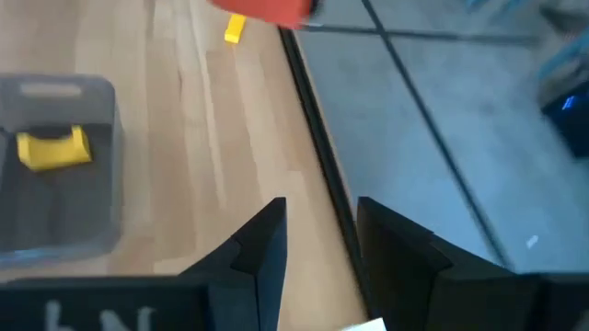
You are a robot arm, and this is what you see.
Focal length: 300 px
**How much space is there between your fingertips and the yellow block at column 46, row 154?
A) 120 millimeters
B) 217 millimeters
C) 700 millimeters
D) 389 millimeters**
D) 389 millimeters

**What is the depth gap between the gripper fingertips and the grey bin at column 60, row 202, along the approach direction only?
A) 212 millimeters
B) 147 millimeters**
A) 212 millimeters

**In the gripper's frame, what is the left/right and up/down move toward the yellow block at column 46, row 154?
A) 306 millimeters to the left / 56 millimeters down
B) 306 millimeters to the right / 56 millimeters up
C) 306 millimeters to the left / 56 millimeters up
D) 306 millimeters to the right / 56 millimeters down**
A) 306 millimeters to the left / 56 millimeters down

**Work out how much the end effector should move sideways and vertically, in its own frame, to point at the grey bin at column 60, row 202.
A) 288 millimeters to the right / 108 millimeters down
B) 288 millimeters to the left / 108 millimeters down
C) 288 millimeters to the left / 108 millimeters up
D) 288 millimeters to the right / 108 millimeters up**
B) 288 millimeters to the left / 108 millimeters down

